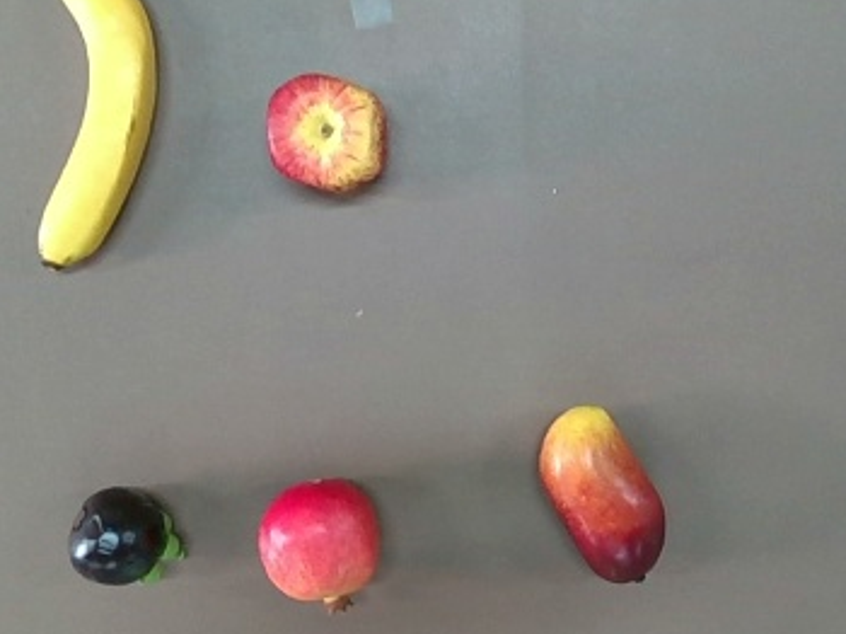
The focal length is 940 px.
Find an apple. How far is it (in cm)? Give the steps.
Location: (329, 134)
Edges: (267, 134), (385, 134)
Apparent size = 385 - 267 = 118 px
Real size ≈ 6.7 cm
Distance from the camera = focal length × real size / apparent size = 940 × 6.7 / 118 = 53.4 cm
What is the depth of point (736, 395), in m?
0.63
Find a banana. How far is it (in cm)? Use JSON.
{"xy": [105, 105], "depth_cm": 55.0}
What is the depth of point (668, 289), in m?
0.61
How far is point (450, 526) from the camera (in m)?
0.64
